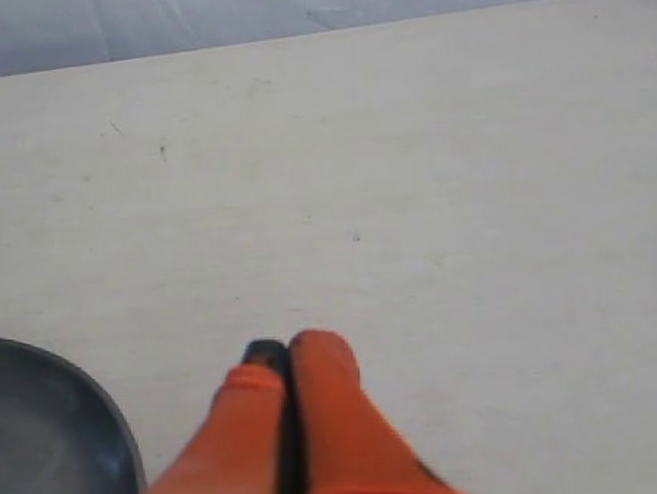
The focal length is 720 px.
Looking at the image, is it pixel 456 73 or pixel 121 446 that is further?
pixel 456 73

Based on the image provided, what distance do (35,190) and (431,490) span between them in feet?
1.563

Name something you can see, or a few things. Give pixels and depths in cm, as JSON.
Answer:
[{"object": "plate", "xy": [37, 446], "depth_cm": 33.2}]

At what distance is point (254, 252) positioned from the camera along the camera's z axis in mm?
426

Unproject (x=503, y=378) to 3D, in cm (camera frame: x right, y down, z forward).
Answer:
(8.1, 6.0, 34.5)

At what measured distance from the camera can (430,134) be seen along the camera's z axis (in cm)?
51.1

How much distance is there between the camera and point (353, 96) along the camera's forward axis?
563 millimetres

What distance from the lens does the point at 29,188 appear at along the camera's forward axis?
0.498m

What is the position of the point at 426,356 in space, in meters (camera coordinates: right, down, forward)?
(0.047, 0.053, 0.358)

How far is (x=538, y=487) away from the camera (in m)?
0.303

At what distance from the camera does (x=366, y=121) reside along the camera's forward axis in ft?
1.745

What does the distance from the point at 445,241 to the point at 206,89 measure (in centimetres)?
27.4

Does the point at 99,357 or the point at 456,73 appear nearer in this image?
the point at 99,357

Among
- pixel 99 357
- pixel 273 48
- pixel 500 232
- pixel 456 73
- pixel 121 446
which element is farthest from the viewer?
pixel 273 48

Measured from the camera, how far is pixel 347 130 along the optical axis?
523mm

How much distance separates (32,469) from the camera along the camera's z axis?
1.059 feet

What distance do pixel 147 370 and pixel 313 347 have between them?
0.266 metres

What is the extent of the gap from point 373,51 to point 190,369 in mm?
365
